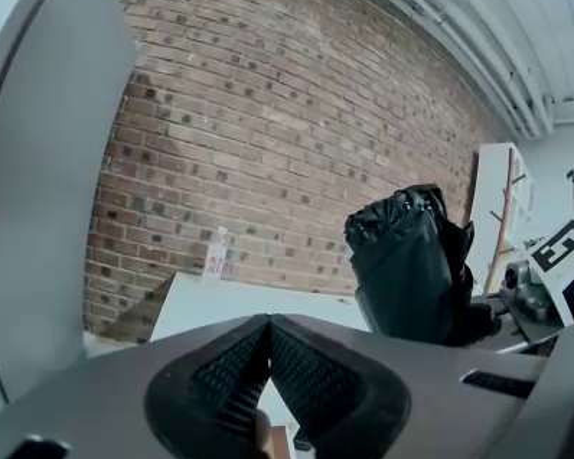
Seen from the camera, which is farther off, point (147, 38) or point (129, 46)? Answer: point (147, 38)
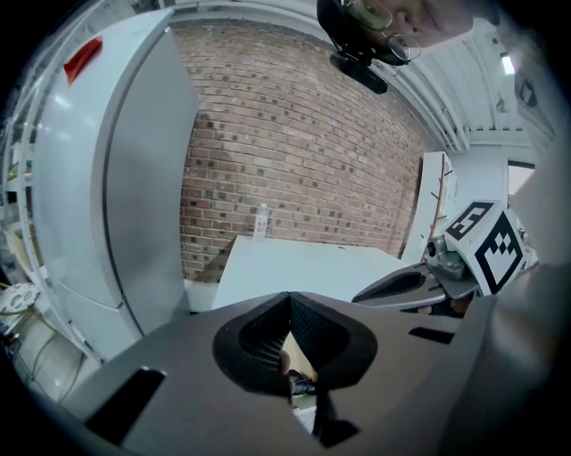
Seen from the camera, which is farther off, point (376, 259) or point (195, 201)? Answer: point (376, 259)
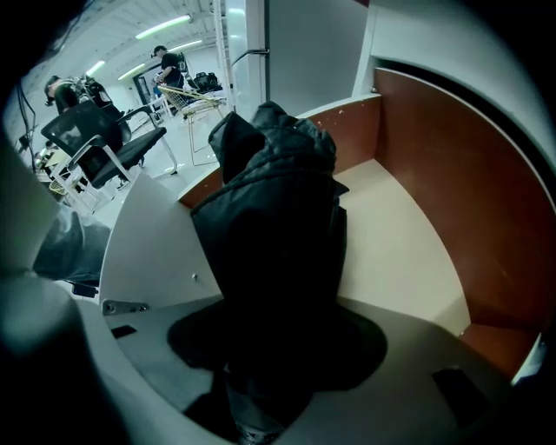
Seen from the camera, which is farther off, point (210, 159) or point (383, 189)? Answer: point (210, 159)
